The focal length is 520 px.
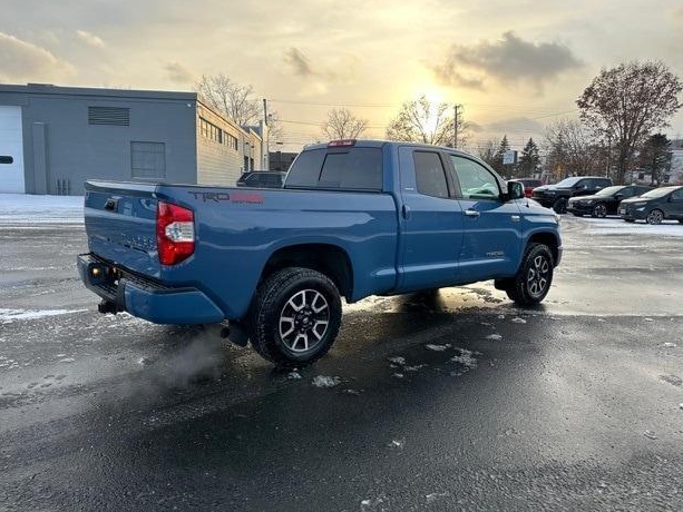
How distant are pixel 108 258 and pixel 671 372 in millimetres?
5026

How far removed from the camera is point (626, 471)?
3.00 m

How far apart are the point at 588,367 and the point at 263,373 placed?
114 inches

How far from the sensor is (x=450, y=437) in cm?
334

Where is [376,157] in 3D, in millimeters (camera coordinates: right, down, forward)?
(342, -977, 5107)

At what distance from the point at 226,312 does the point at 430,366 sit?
6.15 ft

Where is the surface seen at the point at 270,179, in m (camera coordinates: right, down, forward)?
(-3.12, -3.34, 22.50)

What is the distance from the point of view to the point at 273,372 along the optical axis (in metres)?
4.30

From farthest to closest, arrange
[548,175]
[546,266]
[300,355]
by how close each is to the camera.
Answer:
[548,175]
[546,266]
[300,355]

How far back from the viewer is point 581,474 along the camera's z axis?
2955 mm

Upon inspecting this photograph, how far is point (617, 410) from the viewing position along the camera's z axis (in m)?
3.82

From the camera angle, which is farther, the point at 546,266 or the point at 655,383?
the point at 546,266

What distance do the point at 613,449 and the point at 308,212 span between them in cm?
269

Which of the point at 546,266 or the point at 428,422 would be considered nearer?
the point at 428,422

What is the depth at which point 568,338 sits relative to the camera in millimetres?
5522

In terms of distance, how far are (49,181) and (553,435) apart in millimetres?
32203

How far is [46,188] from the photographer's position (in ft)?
96.6

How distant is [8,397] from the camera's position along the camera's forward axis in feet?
12.1

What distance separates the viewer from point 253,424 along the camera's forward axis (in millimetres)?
3420

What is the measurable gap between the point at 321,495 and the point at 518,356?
2.85m

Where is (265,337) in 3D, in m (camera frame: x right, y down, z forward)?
(-0.60, 0.65, 4.10)

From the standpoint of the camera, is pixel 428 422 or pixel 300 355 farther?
pixel 300 355

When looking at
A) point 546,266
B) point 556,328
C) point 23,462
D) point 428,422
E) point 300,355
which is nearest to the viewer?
point 23,462
